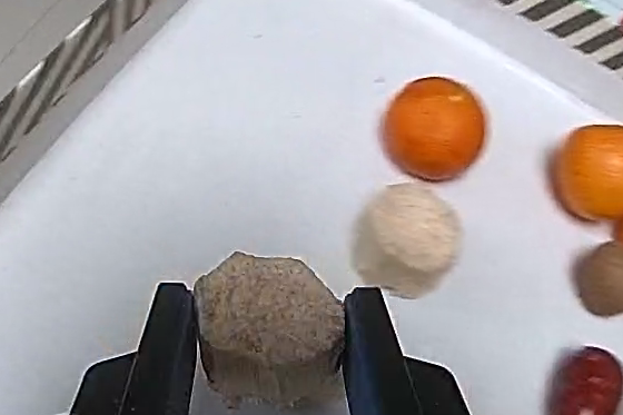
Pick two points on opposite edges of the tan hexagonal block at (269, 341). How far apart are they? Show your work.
True size ~ 2.6 cm
Edges: (269, 257), (269, 405)
Size in the image = 405 - 257 = 148 px
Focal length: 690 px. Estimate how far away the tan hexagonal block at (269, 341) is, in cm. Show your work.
Distance = focal length * true size / size in the image = 690 * 2.6 / 148 = 12.1 cm
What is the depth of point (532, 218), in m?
0.215
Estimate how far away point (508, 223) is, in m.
0.212
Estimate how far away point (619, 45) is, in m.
0.234
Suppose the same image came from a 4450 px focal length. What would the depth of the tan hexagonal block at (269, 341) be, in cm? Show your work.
Distance = focal length * true size / size in the image = 4450 * 2.6 / 148 = 78.2 cm
